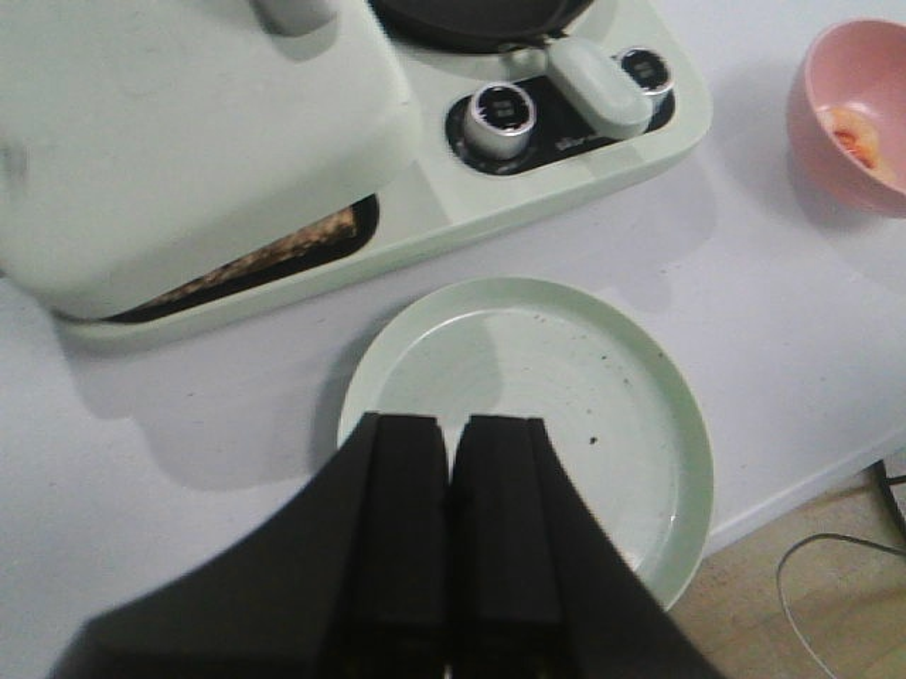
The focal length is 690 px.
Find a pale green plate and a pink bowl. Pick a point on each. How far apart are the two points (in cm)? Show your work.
Pale green plate: at (524, 347), depth ≈ 36.5 cm
Pink bowl: at (854, 67), depth ≈ 45.7 cm
Gap in the image plane ≈ 28.6 cm
Depth gap = 45.7 − 36.5 = 9.2 cm
Straight-line distance = √(gap in the image plane² + depth gap²) = √(28.6² + 9.2²) = 30.0 cm
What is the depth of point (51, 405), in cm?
32.1
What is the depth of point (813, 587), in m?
1.13
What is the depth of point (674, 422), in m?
0.36
